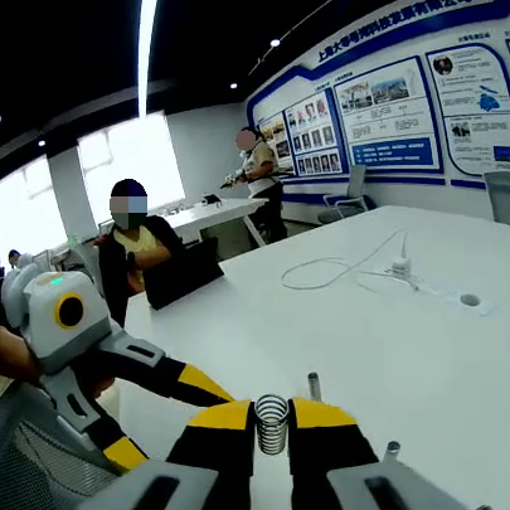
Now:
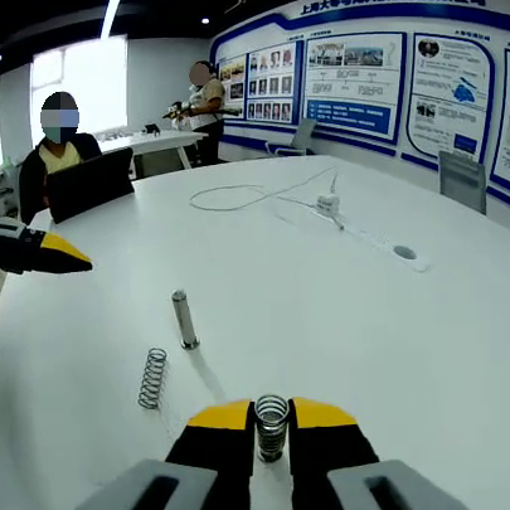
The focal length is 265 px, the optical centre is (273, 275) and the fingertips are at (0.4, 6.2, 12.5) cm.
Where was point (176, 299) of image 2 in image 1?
[311, 379]
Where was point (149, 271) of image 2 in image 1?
[268, 354]
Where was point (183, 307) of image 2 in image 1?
[315, 386]
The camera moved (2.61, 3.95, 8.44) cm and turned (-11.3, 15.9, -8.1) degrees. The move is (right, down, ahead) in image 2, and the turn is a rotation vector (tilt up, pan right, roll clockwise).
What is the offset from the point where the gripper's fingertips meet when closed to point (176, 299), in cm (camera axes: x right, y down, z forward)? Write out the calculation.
Match in image 1: (311, 379)
Lens distortion: too large to triangulate
Depth ~ 18.9 cm
Right of the camera ~ -7.2 cm
Down from the camera ~ 1.8 cm
From the fingertips = (right, down, depth) - fingertips = (-7.2, 1.8, 18.9) - (0.4, 6.2, 12.5) = (-7.6, -4.4, 6.4) cm
Would the fingertips close on that exact spot? no
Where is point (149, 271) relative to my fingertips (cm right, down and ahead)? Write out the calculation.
Match in image 1: (268, 354)
Lens distortion: too large to triangulate
Depth ~ 31.3 cm
Right of the camera ~ -15.8 cm
Down from the camera ~ -0.5 cm
From the fingertips = (right, down, depth) - fingertips = (-15.8, -0.5, 31.3) - (0.4, 6.2, 12.5) = (-16.2, -6.7, 18.8) cm
Would the fingertips close on that exact spot? no
